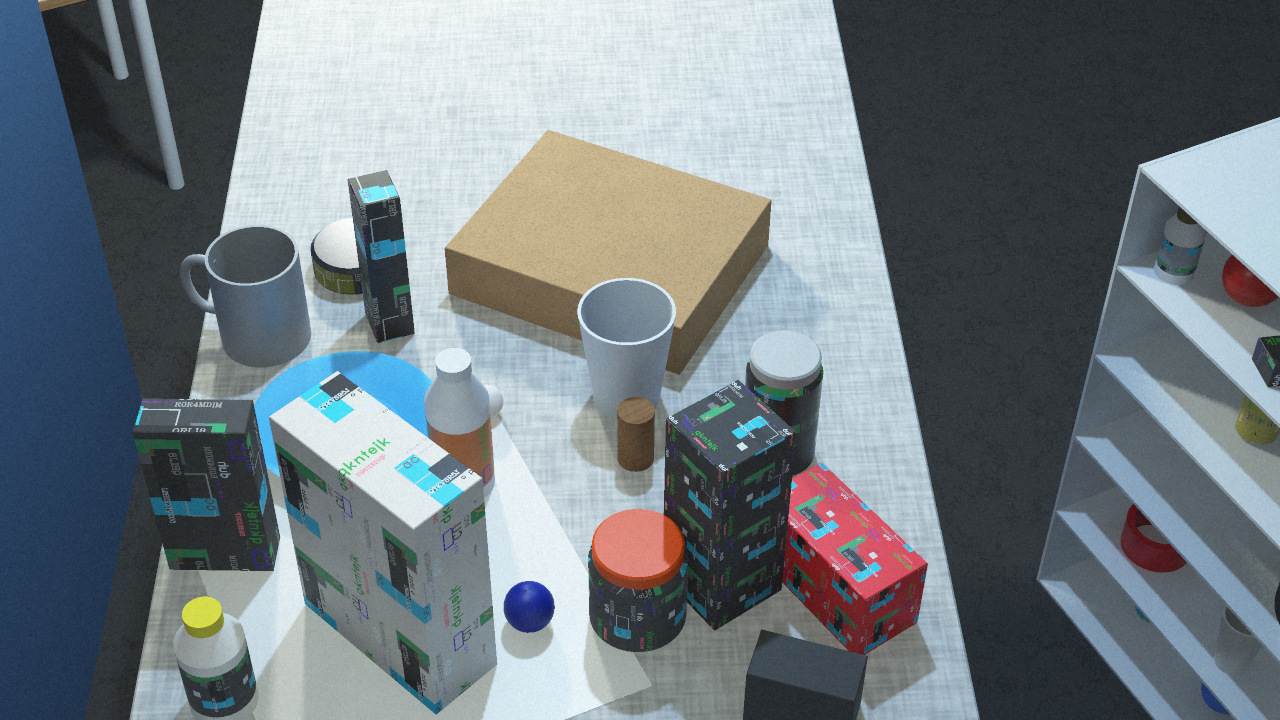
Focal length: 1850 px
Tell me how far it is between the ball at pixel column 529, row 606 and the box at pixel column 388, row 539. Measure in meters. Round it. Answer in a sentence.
They're about 0.2 metres apart.
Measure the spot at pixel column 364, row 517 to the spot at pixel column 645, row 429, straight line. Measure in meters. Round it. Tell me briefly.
Around 0.3 metres, point to point.
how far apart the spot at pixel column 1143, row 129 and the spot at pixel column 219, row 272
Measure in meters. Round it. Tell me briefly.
Best guess: 2.3 metres.
